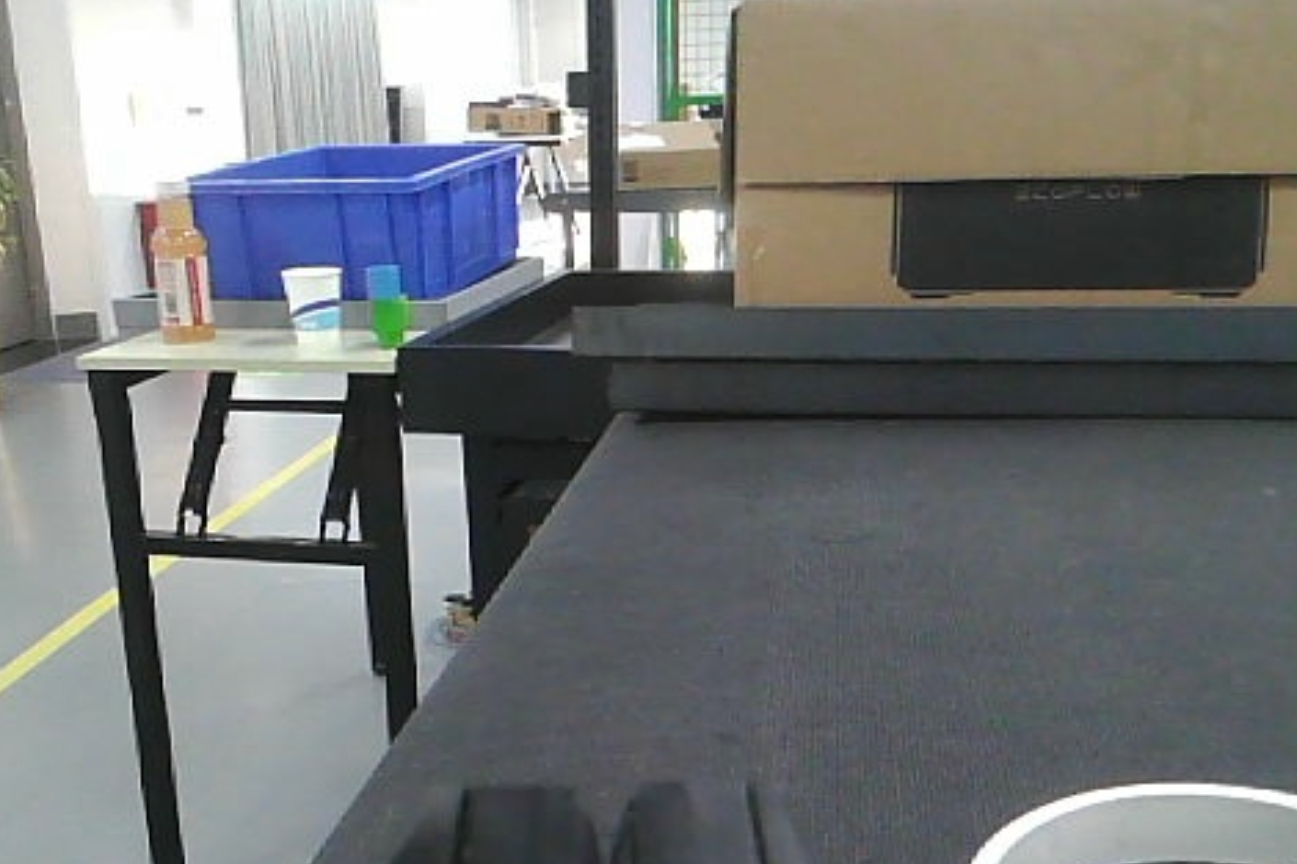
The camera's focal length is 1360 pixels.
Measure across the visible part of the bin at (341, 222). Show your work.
True size: about 46.2 cm
Endpoints: (197, 222), (517, 222)
Apparent size = 517 - 197 = 320 px
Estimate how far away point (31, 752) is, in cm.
231.8
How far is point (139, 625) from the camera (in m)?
1.764
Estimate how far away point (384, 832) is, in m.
0.463
